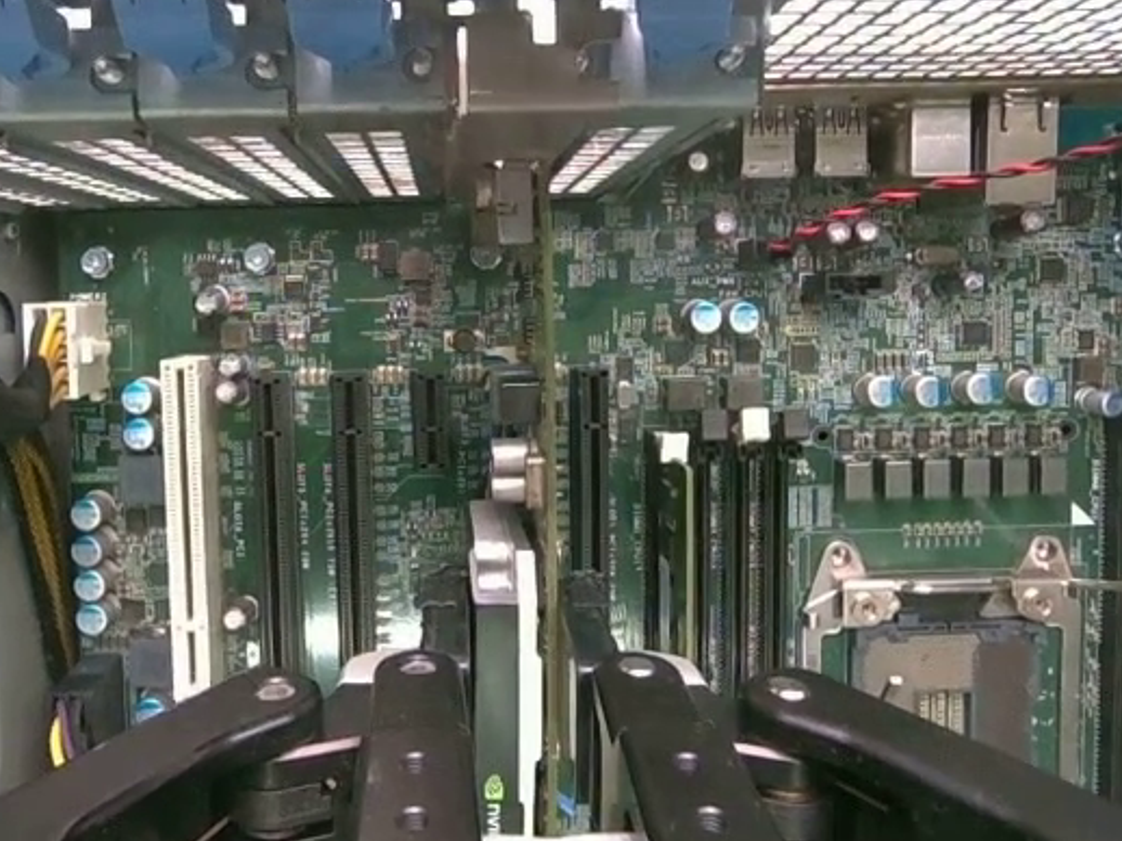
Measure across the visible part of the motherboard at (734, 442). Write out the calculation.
Physical size ≈ 26.8 cm
Edges: (102, 398), (1107, 469)
Size in pixels = √((1107 − 102)² + (469 − 398)²) = 1008 px
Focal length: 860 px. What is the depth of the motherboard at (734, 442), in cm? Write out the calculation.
Depth = focal length × physical size / size in pixels = 860 × 26.8 / 1008 = 22.9 cm
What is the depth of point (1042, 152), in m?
0.20
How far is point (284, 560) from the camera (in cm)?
22.0
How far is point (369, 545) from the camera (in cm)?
22.2
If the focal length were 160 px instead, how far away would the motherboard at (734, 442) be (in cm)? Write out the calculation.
Depth = focal length × physical size / size in pixels = 160 × 26.8 / 1008 = 4.3 cm
